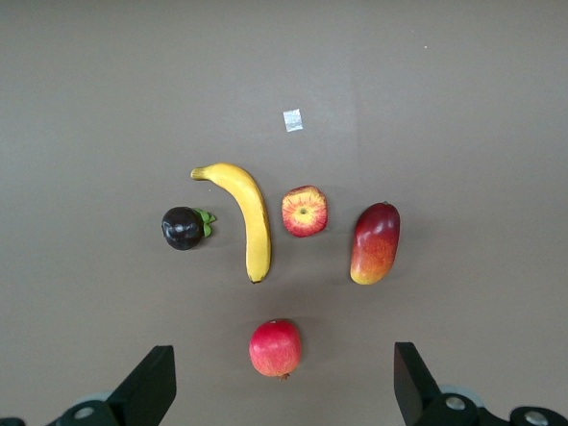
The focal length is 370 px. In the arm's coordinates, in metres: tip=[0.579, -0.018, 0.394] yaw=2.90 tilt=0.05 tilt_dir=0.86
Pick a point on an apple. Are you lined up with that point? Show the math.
Apple: at (304, 203)
Spot straight below the gripper: (309, 223)
Offset right in the picture ≈ -0.007 m
Offset up in the picture ≈ 0.027 m
Picture right, in the arm's axes = (cos(yaw), sin(yaw)) = (cos(2.90), sin(2.90)) = (-0.971, 0.239)
Picture up, in the arm's axes = (-sin(yaw), cos(yaw)) = (-0.239, -0.971)
Move = offset right × picture right + offset up × picture up = -0.007 × (-0.971, 0.239) + 0.027 × (-0.239, -0.971) = (0.000, -0.028) m
New position = tip + move = (0.579, -0.018) + (0.000, -0.028) = (0.579, -0.046) m
Length of the move = √(0.000² + (-0.028)²) = 0.028 m
Lined up (within 0.02 m)? 0.028 ≥ 0.02, so no
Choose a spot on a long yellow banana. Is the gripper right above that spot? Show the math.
Long yellow banana: at (227, 176)
Spot straight below the gripper: (309, 223)
Offset right in the picture ≈ -0.116 m
Offset up in the picture ≈ 0.064 m
Picture right, in the arm's axes = (cos(yaw), sin(yaw)) = (cos(2.90), sin(2.90)) = (-0.971, 0.239)
Picture up, in the arm's axes = (-sin(yaw), cos(yaw)) = (-0.239, -0.971)
Move = offset right × picture right + offset up × picture up = -0.116 × (-0.971, 0.239) + 0.064 × (-0.239, -0.971) = (0.097, -0.090) m
New position = tip + move = (0.579, -0.018) + (0.097, -0.090) = (0.676, -0.108) m
Length of the move = √(0.097² + (-0.090)²) = 0.132 m
Lined up (within 0.02 m)? 0.132 ≥ 0.02, so no
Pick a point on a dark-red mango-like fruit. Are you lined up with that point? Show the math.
Dark-red mango-like fruit: at (377, 229)
Spot straight below the gripper: (309, 223)
Offset right in the picture ≈ 0.092 m
Offset up in the picture ≈ -0.010 m
Picture right, in the arm's axes = (cos(yaw), sin(yaw)) = (cos(2.90), sin(2.90)) = (-0.971, 0.239)
Picture up, in the arm's axes = (-sin(yaw), cos(yaw)) = (-0.239, -0.971)
Move = offset right × picture right + offset up × picture up = 0.092 × (-0.971, 0.239) + (-0.010) × (-0.239, -0.971) = (-0.087, 0.032) m
New position = tip + move = (0.579, -0.018) + (-0.087, 0.032) = (0.492, 0.014) m
Length of the move = √((-0.087)² + 0.032²) = 0.093 m
Lined up (within 0.02 m)? 0.093 ≥ 0.02, so no
